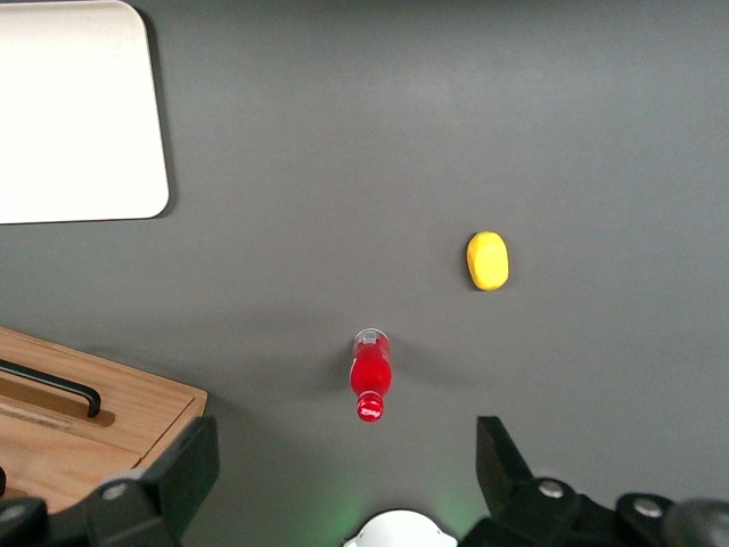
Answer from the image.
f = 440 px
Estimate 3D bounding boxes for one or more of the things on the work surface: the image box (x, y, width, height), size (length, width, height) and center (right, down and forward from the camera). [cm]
red bottle: [350, 328, 42, 95], [4.7, 3.4, 19.1], [0.8, 11.6, 55.2] cm
yellow oval object: [467, 231, 42, 60], [7.7, 5.0, 4.2], [16.5, -1.9, 59.8] cm

